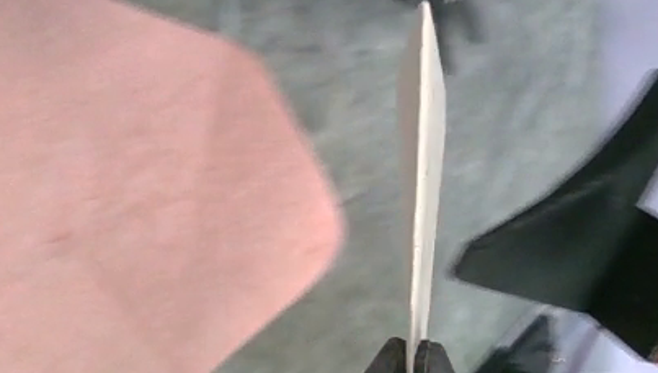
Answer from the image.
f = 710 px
Out of the spot at (102, 328) and the spot at (394, 306), the one further from the camera is the spot at (394, 306).
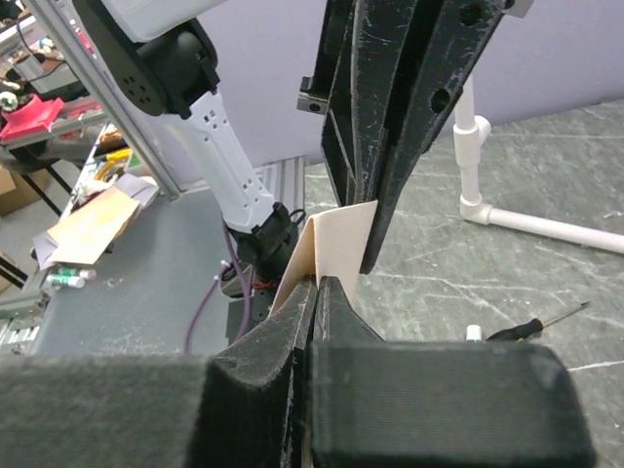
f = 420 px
Out of the spot at (205, 317) and the spot at (413, 156), the one further from the camera is the spot at (205, 317).
